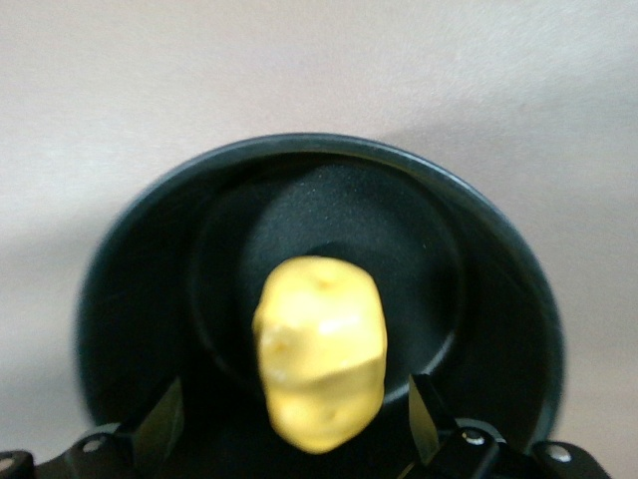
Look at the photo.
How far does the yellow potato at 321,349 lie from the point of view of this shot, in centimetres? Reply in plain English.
Along the camera's viewing axis, the yellow potato at 321,349 is 15.7 cm out.
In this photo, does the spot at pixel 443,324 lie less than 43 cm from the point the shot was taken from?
yes
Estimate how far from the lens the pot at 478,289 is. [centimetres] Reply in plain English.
Looking through the camera, the pot at 478,289 is about 19.7 cm away.
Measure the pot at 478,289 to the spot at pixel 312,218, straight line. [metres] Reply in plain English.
The distance of the pot at 478,289 from the spot at pixel 312,218 is about 0.093 m.
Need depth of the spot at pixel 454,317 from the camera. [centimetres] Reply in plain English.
The spot at pixel 454,317 sits 21.0 cm from the camera.
